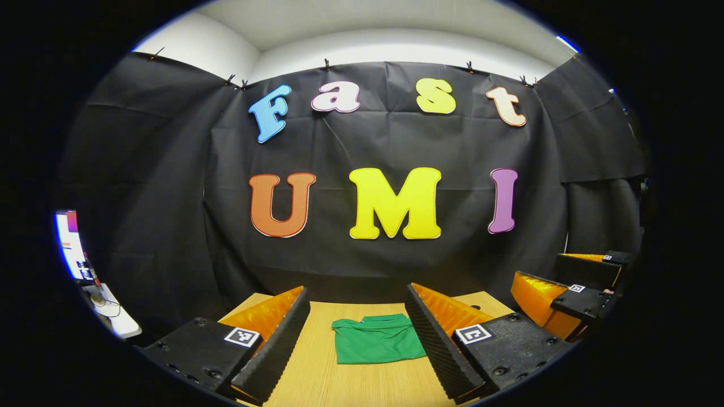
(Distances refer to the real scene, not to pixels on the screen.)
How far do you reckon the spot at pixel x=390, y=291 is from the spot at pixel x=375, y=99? around 34.5 inches
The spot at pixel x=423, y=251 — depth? around 24.5 inches
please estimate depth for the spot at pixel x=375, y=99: around 24.4 inches
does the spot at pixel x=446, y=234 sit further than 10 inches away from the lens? yes
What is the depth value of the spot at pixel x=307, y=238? around 24.6 inches
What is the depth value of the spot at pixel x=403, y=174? around 24.4 inches
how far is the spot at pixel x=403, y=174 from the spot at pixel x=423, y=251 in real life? around 12.9 inches
